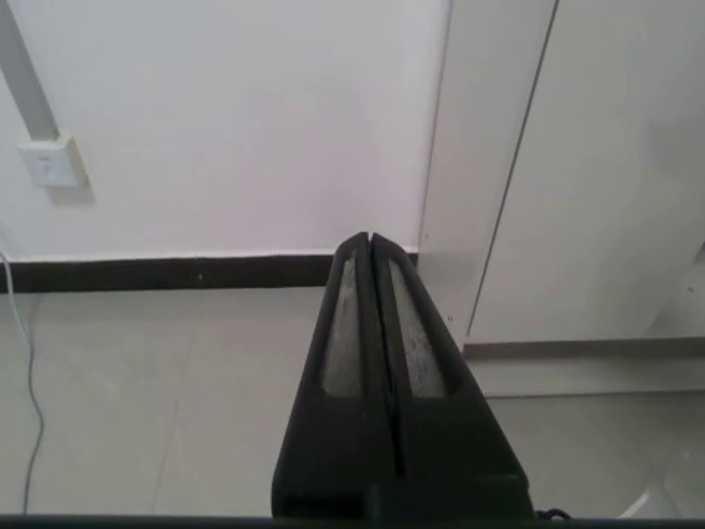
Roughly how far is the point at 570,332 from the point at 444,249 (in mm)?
180

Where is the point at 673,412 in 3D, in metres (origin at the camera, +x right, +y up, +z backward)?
(0.443, -0.204, -0.676)

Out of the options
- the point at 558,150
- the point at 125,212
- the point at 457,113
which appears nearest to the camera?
the point at 558,150

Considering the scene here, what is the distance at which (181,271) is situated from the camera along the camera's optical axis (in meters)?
0.731

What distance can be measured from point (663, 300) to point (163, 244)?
0.665 metres

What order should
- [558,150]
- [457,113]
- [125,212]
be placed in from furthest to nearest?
[125,212] > [457,113] > [558,150]

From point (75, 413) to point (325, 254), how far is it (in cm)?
41.0

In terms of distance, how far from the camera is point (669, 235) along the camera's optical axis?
1.635 ft

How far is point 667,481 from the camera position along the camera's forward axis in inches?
23.71

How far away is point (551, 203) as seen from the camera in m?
0.453

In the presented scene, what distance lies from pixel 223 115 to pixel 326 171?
15.5cm

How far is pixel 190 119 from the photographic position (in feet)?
1.985

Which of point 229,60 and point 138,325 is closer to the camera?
point 229,60

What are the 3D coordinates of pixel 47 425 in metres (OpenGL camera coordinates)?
(-0.395, -0.208, -0.593)

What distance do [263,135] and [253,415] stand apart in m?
0.369

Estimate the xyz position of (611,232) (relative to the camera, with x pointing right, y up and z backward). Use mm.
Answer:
(256, 31, -486)

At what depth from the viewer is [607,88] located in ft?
1.267

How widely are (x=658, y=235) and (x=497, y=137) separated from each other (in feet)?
0.691

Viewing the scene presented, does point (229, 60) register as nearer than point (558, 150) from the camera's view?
No

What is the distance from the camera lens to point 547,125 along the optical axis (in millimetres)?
399

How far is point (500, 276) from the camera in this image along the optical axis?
1.660ft

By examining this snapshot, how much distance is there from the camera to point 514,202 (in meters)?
0.445
